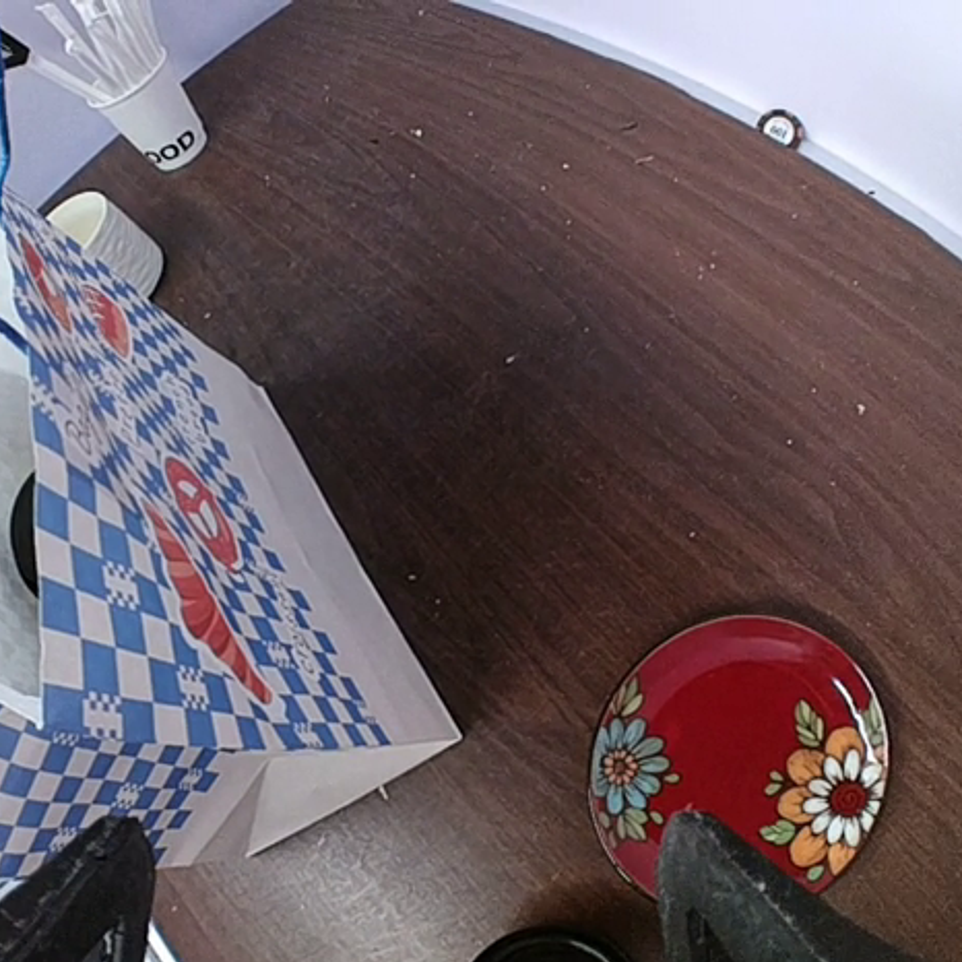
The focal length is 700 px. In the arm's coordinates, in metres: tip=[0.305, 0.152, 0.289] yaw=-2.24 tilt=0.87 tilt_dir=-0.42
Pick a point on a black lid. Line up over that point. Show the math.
Black lid: at (539, 958)
Spot straight below the gripper: (552, 800)
Error right in the picture ≈ -0.006 m
Error up in the picture ≈ -0.080 m
Picture right, in the arm's axes = (cos(yaw), sin(yaw)) = (cos(-2.24), sin(-2.24)) = (-0.620, -0.784)
Picture up, in the arm's axes = (-sin(yaw), cos(yaw)) = (0.784, -0.620)
Move = error right × picture right + error up × picture up = -0.006 × (-0.620, -0.784) + (-0.080) × (0.784, -0.620) = (-0.059, 0.054) m
New position = tip + move = (0.305, 0.152) + (-0.059, 0.054) = (0.246, 0.206) m
Distance to move = √((-0.059)² + 0.054²) = 0.080 m
Lined up already (within 0.02 m)? 0.080 ≥ 0.02, so no
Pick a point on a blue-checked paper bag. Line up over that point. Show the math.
Blue-checked paper bag: at (209, 680)
Spot straight below the gripper: (552, 800)
Error right in the picture ≈ -0.077 m
Error up in the picture ≈ 0.041 m
Picture right, in the arm's axes = (cos(yaw), sin(yaw)) = (cos(-2.24), sin(-2.24)) = (-0.620, -0.784)
Picture up, in the arm's axes = (-sin(yaw), cos(yaw)) = (0.784, -0.620)
Move = error right × picture right + error up × picture up = -0.077 × (-0.620, -0.784) + 0.041 × (0.784, -0.620) = (0.080, 0.035) m
New position = tip + move = (0.305, 0.152) + (0.080, 0.035) = (0.385, 0.187) m
Distance to move = √(0.080² + 0.035²) = 0.087 m
Lined up already (within 0.02 m)? 0.087 ≥ 0.02, so no
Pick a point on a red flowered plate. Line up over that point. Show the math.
Red flowered plate: at (746, 721)
Spot straight below the gripper: (552, 800)
Error right in the picture ≈ 0.104 m
Error up in the picture ≈ 0.030 m
Picture right, in the arm's axes = (cos(yaw), sin(yaw)) = (cos(-2.24), sin(-2.24)) = (-0.620, -0.784)
Picture up, in the arm's axes = (-sin(yaw), cos(yaw)) = (0.784, -0.620)
Move = error right × picture right + error up × picture up = 0.104 × (-0.620, -0.784) + 0.030 × (0.784, -0.620) = (-0.041, -0.100) m
New position = tip + move = (0.305, 0.152) + (-0.041, -0.100) = (0.264, 0.052) m
Distance to move = √((-0.041)² + (-0.100)²) = 0.108 m
Lined up already (within 0.02 m)? 0.108 ≥ 0.02, so no
